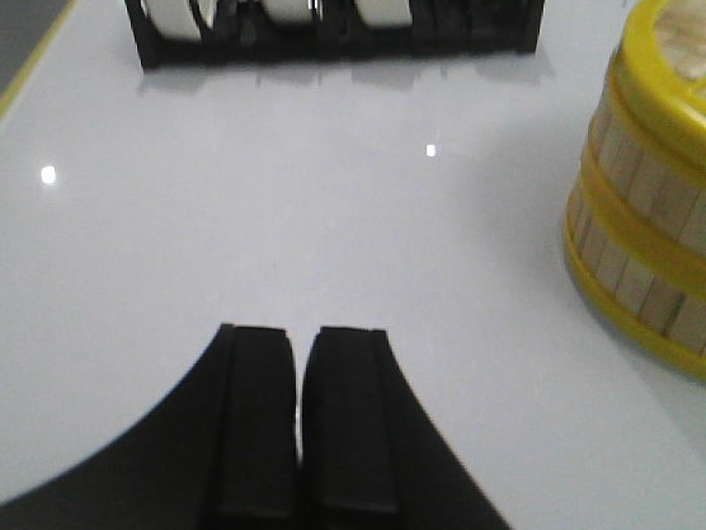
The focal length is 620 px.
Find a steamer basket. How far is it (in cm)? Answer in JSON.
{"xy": [636, 203], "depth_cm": 34.1}
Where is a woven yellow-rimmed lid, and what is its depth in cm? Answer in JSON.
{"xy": [659, 64], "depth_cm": 32.3}
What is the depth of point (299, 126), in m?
0.571
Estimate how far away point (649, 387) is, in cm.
35.4
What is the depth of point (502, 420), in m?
0.345
